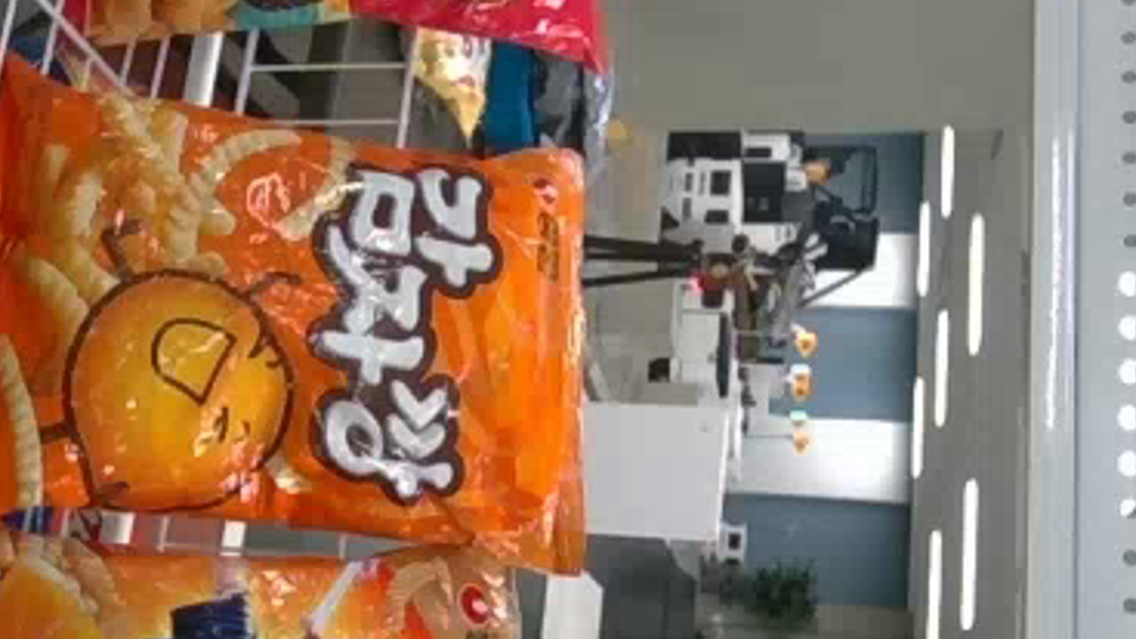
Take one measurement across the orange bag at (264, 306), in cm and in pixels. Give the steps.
Actual span ~ 13.7 cm
Edge pixels: (252, 516), (275, 125)
Apparent span = sqrt((275 - 252)**2 + (516 - 125)**2) = 392 px
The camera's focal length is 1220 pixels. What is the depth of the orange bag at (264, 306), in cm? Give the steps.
Depth = focal length * actual span / apparent span = 1220 * 13.7 / 392 = 42.6 cm
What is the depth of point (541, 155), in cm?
45.8
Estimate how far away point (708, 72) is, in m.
2.270
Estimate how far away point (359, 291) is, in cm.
41.9
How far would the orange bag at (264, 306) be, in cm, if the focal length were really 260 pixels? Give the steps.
Depth = focal length * actual span / apparent span = 260 * 13.7 / 392 = 9.1 cm
